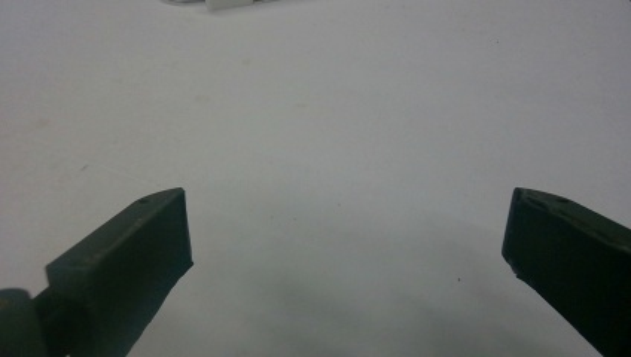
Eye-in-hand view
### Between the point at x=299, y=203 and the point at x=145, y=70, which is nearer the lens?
the point at x=299, y=203

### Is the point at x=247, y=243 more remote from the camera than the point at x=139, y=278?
yep

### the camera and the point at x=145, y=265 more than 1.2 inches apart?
yep

